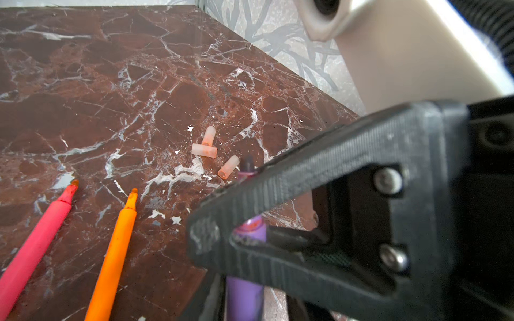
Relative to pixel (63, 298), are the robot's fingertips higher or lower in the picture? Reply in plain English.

The robot's fingertips are higher in the picture.

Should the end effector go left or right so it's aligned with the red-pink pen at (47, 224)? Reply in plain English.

Left, I think.

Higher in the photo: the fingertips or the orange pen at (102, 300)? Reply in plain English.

The fingertips are higher in the photo.

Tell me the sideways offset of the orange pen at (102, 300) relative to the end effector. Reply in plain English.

Should be 12.3 cm to the left.

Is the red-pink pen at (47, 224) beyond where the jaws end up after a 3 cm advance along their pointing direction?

yes

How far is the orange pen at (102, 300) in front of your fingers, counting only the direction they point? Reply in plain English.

Roughly 2.2 cm.

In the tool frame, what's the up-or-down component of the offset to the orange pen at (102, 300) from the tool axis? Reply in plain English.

Jog 7.2 cm down.

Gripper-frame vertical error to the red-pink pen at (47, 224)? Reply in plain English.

Move the gripper 3.2 cm down.

